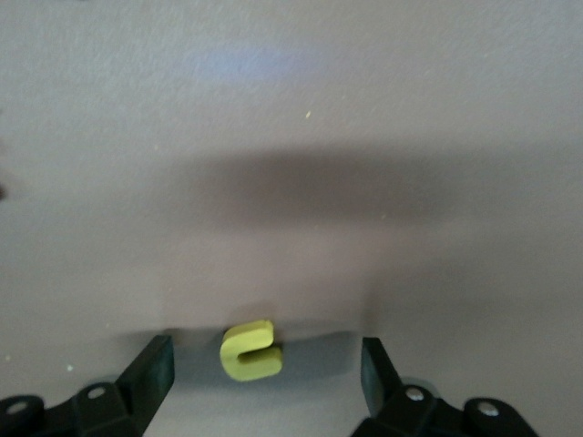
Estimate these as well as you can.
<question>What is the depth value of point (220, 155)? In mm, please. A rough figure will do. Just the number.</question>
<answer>133</answer>
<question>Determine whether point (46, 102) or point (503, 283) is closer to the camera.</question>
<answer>point (46, 102)</answer>
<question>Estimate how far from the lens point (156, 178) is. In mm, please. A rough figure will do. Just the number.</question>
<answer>135</answer>
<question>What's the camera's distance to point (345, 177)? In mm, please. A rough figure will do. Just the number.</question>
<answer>137</answer>
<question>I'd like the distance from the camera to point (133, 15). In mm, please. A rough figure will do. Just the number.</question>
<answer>120</answer>
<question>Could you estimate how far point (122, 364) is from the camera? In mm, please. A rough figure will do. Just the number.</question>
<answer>155</answer>
